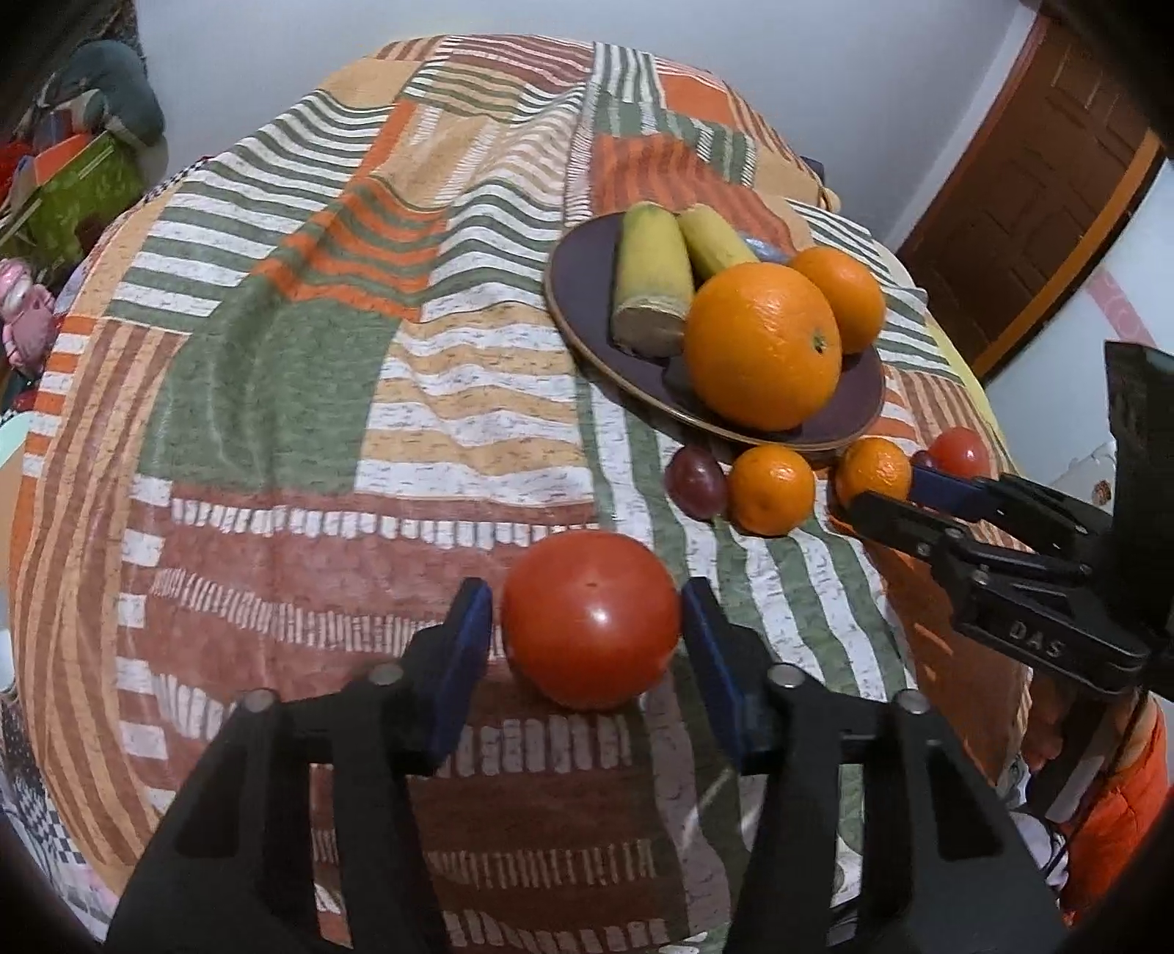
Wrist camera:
Q1. one word, left or right: which side of the dark purple plate at pixel (580, 269) is the large orange at pixel (760, 329) on in the picture?
A1. Right

Q2. to bring the dark purple plate at pixel (580, 269) to the large orange at pixel (760, 329), closer to camera or farther from camera?
A2. Closer

Q3. To reach the red tomato at pixel (588, 601), which vertical direction in the picture must the large orange at pixel (760, 329) travel?
A3. Down

Q4. Which vertical direction in the image is the red tomato at pixel (588, 601) from the dark purple plate at pixel (580, 269)? Answer up or down.
A4. Down

Q5. Does the width of the red tomato at pixel (588, 601) fall short of 11 centimetres? Reply YES or NO.
A5. YES

Q6. With respect to the camera, is the dark purple plate at pixel (580, 269) moved farther or closer when it's brought to the red tomato at pixel (588, 601)?
A6. Closer

